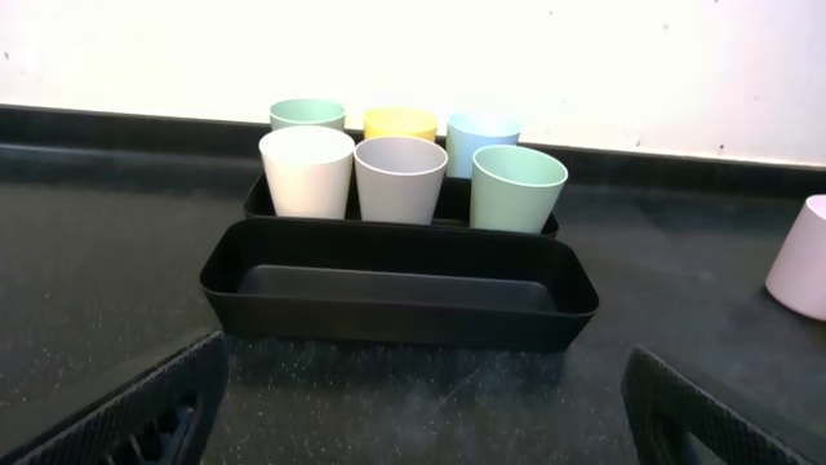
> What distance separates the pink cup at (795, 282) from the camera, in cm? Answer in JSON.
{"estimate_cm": 36.2}
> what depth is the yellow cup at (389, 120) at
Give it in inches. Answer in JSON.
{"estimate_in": 17.4}
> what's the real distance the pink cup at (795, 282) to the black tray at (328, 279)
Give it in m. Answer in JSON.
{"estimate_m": 0.405}
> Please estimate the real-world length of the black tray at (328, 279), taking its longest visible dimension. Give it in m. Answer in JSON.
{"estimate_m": 0.277}
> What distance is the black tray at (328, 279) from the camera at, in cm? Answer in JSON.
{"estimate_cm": 35.0}
